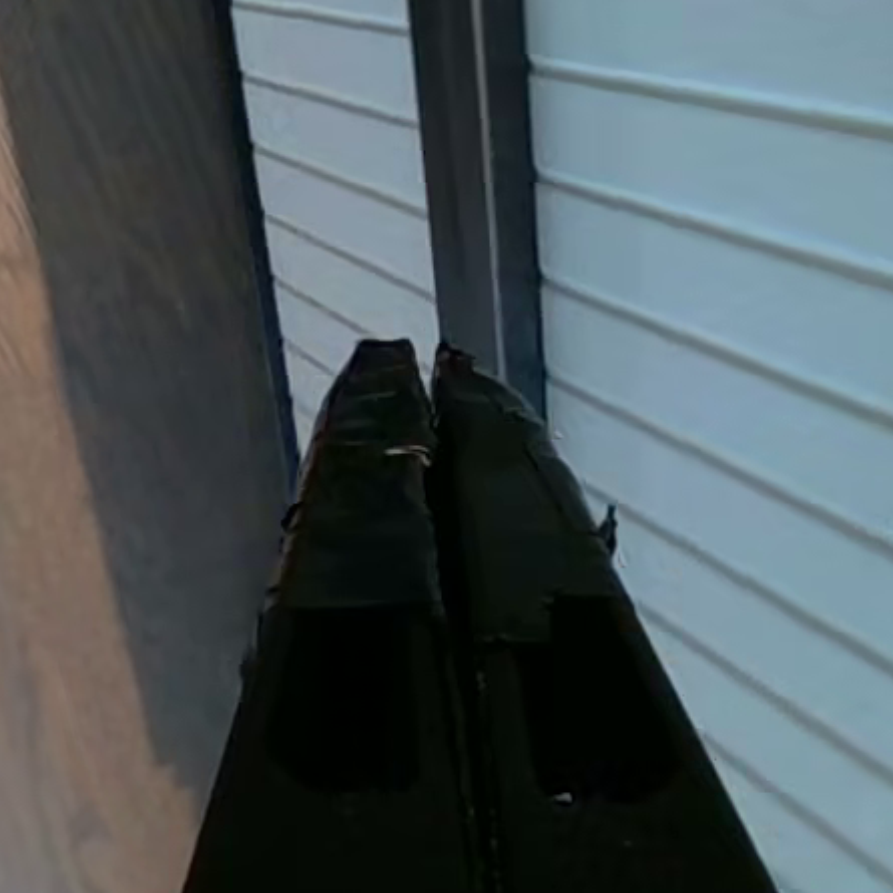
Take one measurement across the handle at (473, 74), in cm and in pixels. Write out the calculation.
Real size ≈ 2.3 cm
Edges: (417, 78), (531, 70)
Apparent size = √((531 − 417)² + (78 − 70)²) = 114 px
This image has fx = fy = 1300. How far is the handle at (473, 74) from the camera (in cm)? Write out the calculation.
Distance from the camera = focal length × real size / apparent size = 1300 × 2.3 / 114 = 26.2 cm
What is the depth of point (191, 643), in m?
0.590
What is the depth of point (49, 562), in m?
0.543
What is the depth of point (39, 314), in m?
0.503
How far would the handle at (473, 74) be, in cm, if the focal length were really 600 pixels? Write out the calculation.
Distance from the camera = focal length × real size / apparent size = 600 × 2.3 / 114 = 12.1 cm
